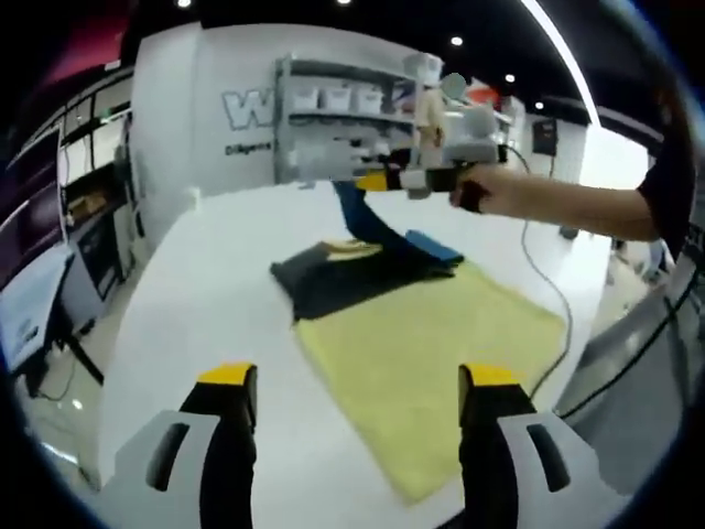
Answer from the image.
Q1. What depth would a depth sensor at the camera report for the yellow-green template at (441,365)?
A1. 24.1 cm

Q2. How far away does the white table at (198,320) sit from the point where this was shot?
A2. 27.5 cm

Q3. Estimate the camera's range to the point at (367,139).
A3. 279.0 cm

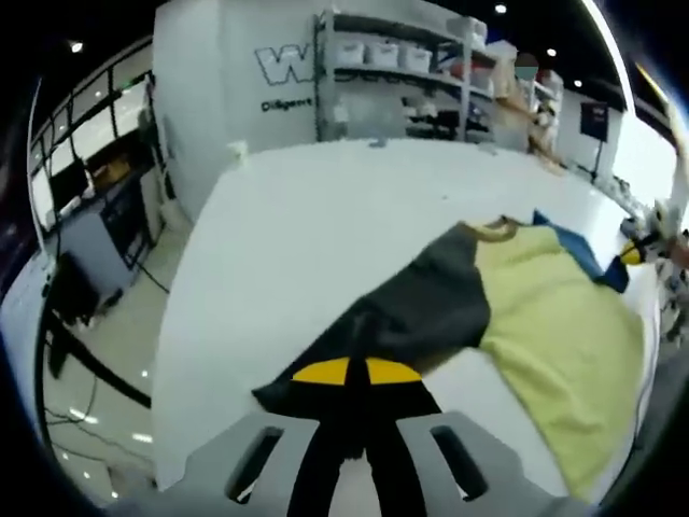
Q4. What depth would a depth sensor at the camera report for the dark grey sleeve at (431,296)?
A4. 22.3 cm

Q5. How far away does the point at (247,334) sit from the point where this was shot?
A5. 19.9 cm

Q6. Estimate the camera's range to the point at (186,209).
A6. 197.0 cm

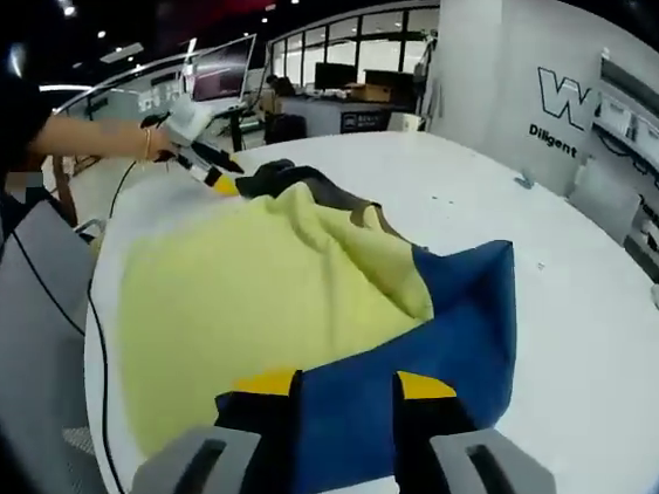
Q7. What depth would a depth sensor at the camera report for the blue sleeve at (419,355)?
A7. 18.2 cm

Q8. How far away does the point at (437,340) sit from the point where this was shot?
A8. 19.0 cm

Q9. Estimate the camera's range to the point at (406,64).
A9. 282.3 cm

